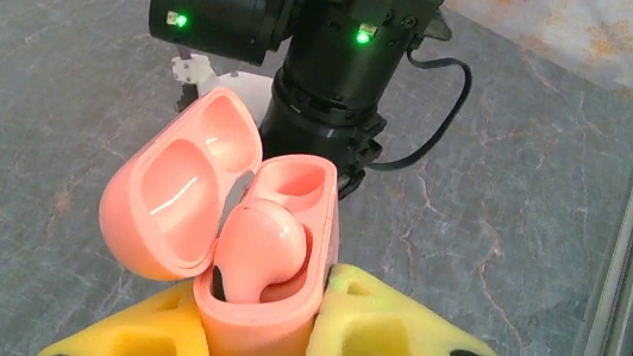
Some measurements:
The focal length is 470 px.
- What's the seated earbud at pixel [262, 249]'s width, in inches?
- 0.6 inches
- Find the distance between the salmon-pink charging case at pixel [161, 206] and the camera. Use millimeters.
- 78 millimeters
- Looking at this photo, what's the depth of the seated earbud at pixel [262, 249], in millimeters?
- 73 millimeters
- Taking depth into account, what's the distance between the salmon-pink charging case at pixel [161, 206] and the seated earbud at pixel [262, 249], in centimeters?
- 1.8 centimeters
